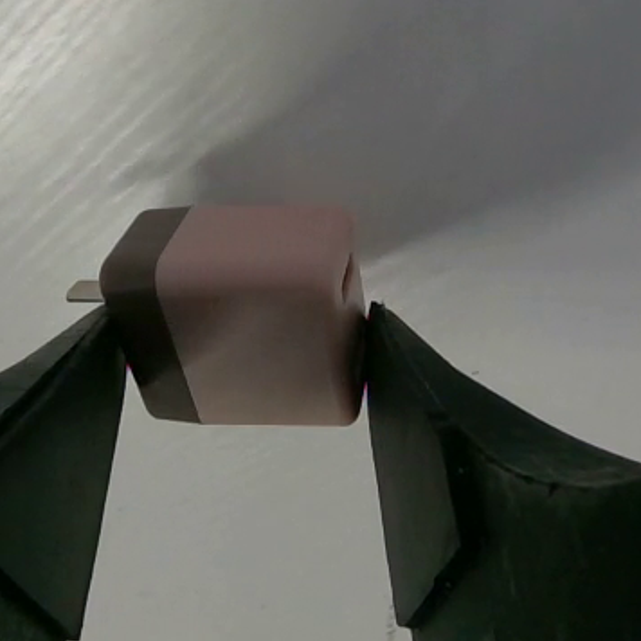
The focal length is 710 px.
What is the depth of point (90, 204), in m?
0.171
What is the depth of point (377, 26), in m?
0.142
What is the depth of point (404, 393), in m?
0.104
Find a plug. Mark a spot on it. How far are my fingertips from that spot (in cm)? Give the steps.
Where the fingertips would meet: at (244, 322), depth ≈ 14.9 cm
Plug: at (247, 314), depth ≈ 12.8 cm
Forward = object depth − fingertip depth = 12.8 − 14.9 = -2.1 cm
Right of the fingertips ≈ 0.1 cm
Down from the fingertips ≈ -0.4 cm
Total distance = √(forward² + right² + down²) = √((-2.1)² + 0.1² + (-0.4)²) = 2.1 cm
